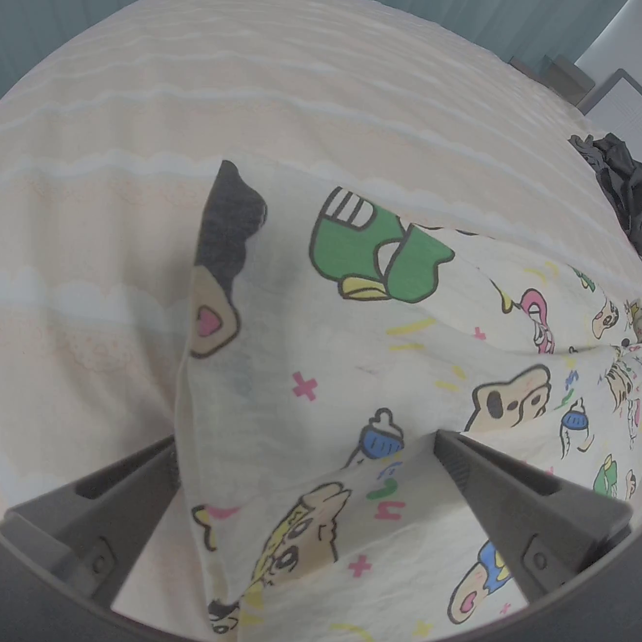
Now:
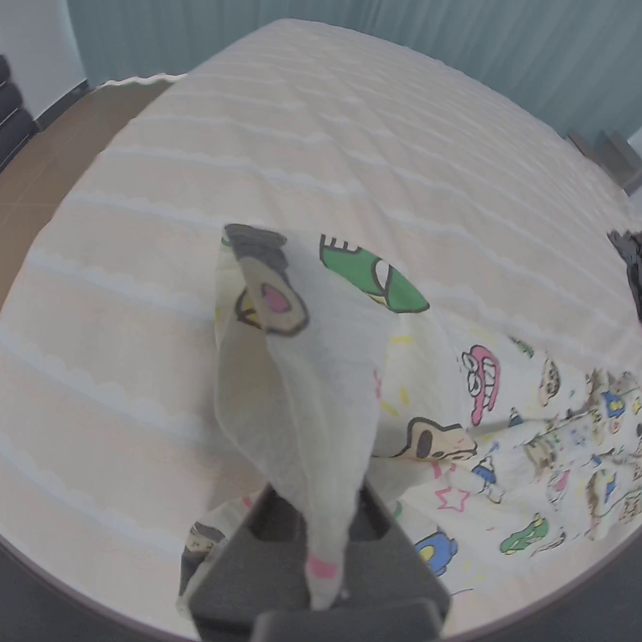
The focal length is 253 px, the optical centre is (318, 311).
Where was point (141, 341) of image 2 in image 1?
out of view
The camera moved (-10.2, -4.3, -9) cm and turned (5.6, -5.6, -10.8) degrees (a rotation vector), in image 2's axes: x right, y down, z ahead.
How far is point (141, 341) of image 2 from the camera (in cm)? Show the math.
Match in image 1: out of view, so can't triangulate
Depth by eye ≈ 15.3 cm
